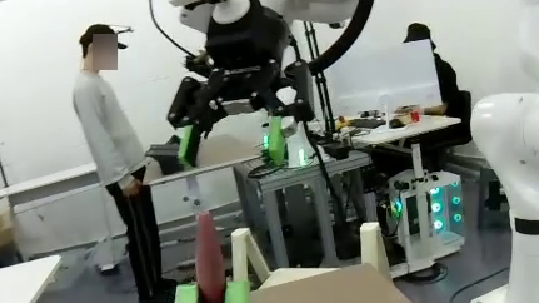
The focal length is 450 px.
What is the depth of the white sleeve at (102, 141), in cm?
243.3
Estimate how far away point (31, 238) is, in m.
3.924
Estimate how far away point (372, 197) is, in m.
2.457
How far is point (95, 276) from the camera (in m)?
3.611
